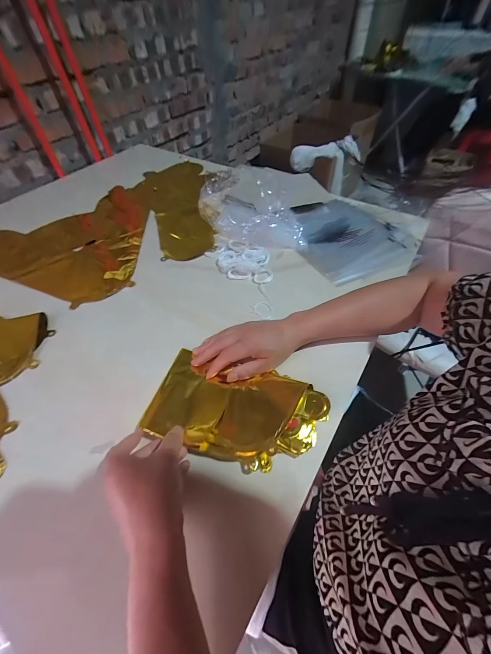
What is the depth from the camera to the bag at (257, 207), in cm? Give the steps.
Edges: (199, 208), (290, 208)
Physical span parallel to the image plane ≈ 19.9 cm
Span in pixels = 290 − 199 = 91 px
Focal length ≈ 250 px
Distance from the camera = focal length × physical span ÷ span in pixels = 250 × 19.9 ÷ 91 = 54.7 cm
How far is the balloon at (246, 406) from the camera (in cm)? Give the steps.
Edges: (159, 385), (315, 444)
Physical span parallel to the image plane ≈ 22.2 cm
Span in pixels = √((315 − 159)² + (444 − 385)²) = 167 px
Distance from the camera = focal length × physical span ÷ span in pixels = 250 × 22.2 ÷ 167 = 33.2 cm
